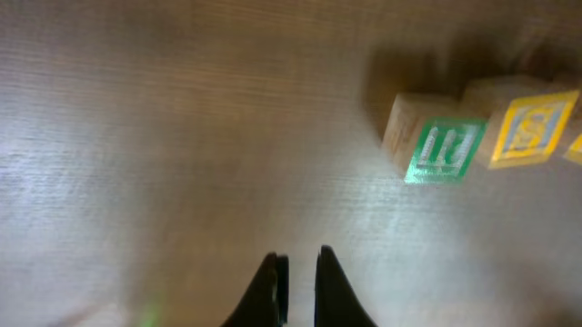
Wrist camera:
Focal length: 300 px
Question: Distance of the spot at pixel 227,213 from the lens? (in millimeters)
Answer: 174 mm

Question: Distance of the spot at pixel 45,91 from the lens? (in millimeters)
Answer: 129 mm

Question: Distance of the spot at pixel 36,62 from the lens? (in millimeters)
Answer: 123 mm

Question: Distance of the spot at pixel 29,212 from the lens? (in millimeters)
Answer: 159 mm

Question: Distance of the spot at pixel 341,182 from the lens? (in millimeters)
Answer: 172 mm

